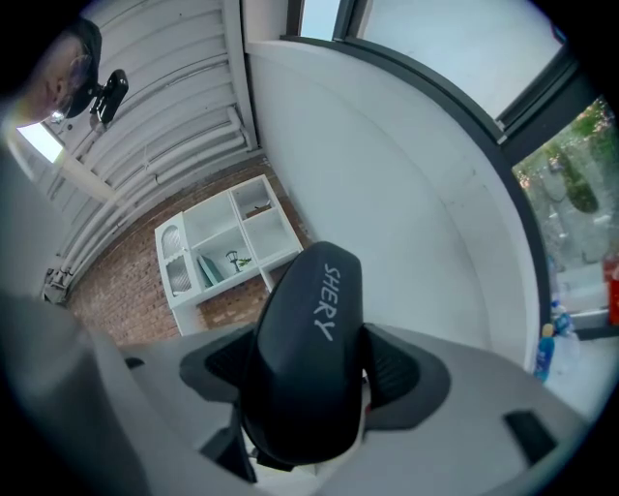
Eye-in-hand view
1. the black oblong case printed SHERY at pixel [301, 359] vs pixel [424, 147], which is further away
pixel [424, 147]
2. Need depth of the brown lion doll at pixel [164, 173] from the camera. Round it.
This photo doesn't show any brown lion doll.
